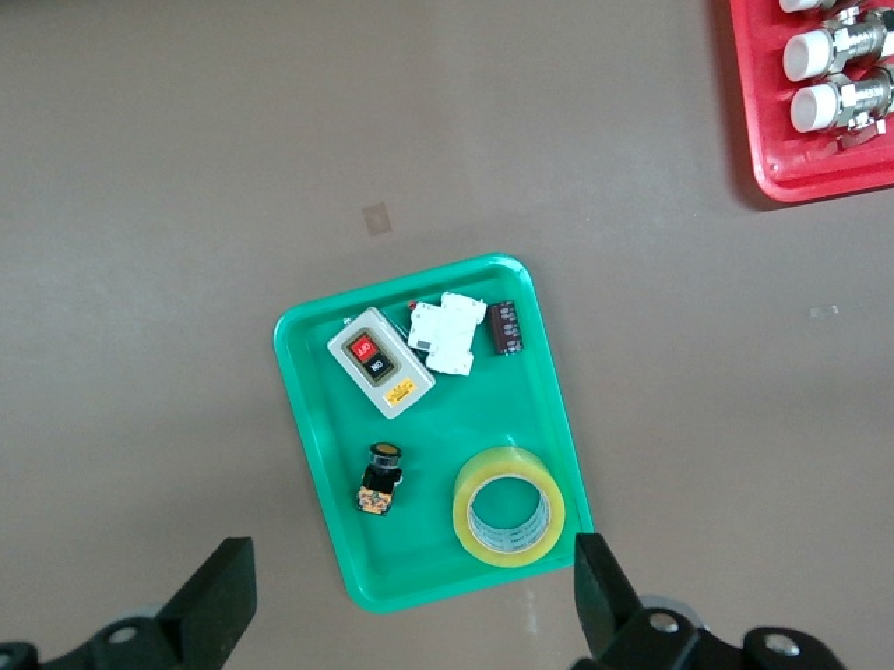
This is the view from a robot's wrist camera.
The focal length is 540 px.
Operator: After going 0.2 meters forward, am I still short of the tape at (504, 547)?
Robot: yep
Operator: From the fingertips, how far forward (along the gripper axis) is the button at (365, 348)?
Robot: about 13.7 inches
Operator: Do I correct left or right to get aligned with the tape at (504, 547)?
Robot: right
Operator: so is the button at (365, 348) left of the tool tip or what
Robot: yep
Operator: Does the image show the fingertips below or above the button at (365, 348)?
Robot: below
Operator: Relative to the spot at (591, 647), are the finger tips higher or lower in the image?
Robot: higher
